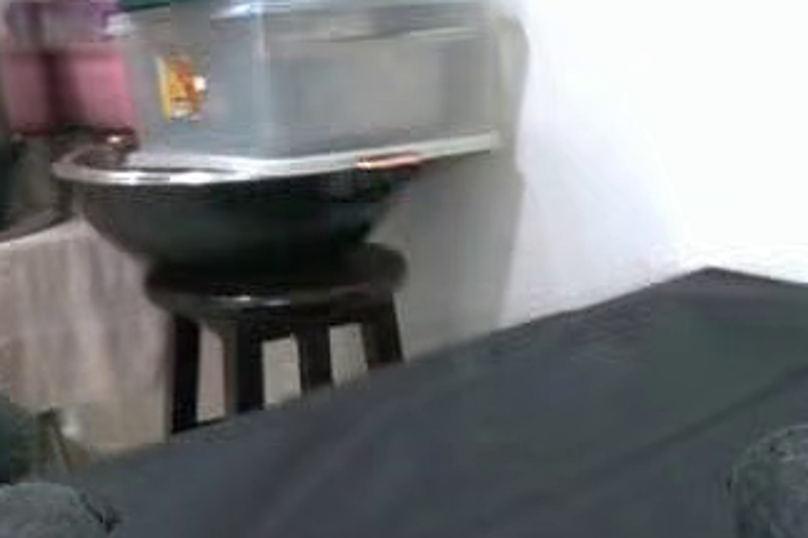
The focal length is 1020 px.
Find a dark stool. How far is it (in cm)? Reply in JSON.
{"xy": [248, 309], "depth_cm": 91.7}
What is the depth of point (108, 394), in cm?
117.8
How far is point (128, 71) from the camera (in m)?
0.99
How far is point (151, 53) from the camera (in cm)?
94.9
